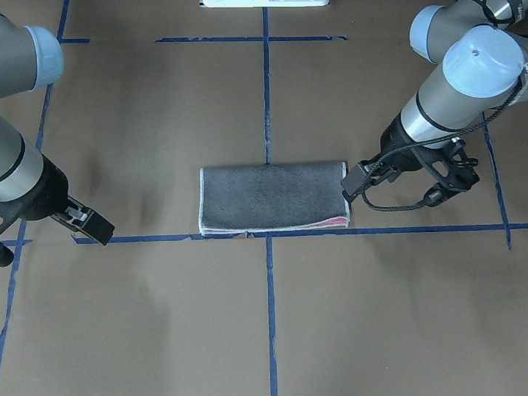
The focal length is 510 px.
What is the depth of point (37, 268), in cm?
79.3
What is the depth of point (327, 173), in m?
0.872
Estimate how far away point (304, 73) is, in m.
0.966
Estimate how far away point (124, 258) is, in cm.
80.9
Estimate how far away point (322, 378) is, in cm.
74.7
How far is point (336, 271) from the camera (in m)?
0.814
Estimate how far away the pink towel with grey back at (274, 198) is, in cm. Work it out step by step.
Edges: (272, 165), (275, 231)
Actual size ~ 11.4 cm
Apparent size = sqrt((275 - 272)**2 + (231 - 165)**2) = 66 px
Distance from the camera = focal length * actual size / apparent size = 510 * 11.4 / 66 = 88.1 cm
